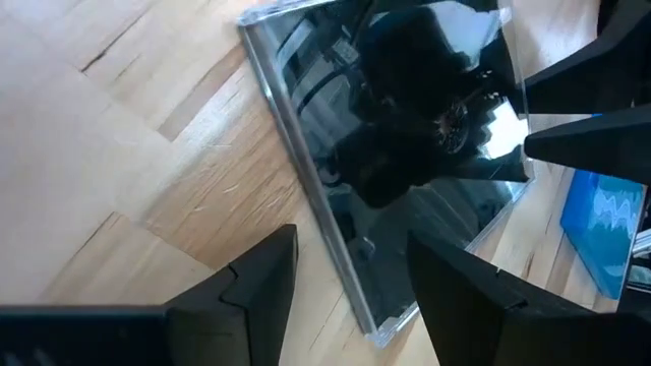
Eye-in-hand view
Input: Roughly how far is pixel 242,69 from pixel 605,259 in the actual scene, in centimeters? Just the number.
Output: 34.9
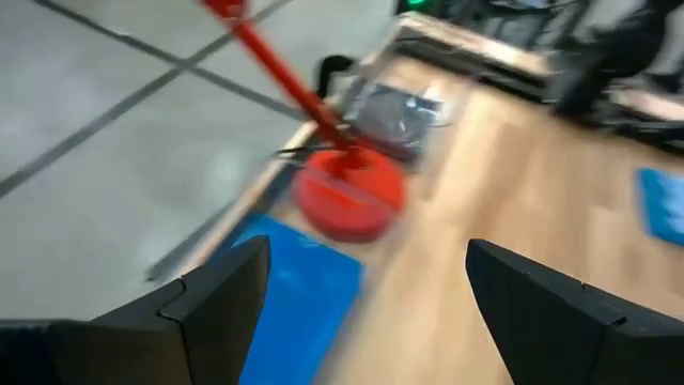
Input: Roughly how far is the blue tray near 305,289 from pixel 469,364 in the actual scene, in centimeters? Just the number.
Output: 19.0
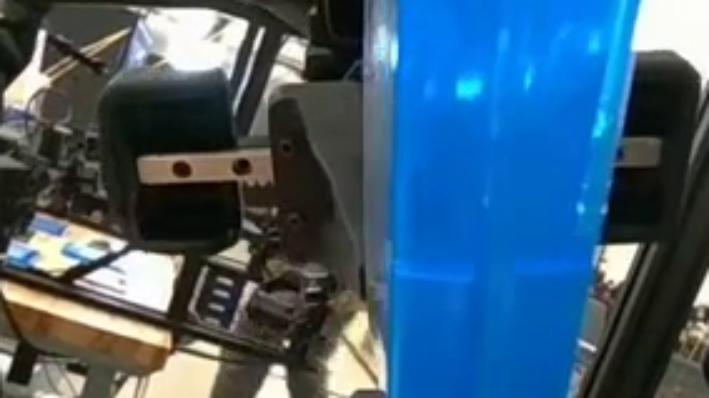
Input: Roughly how far is the blue jewel case near 512,266 from pixel 657,206 in the actual scene, in centimeters? Just the number.
Output: 23.3
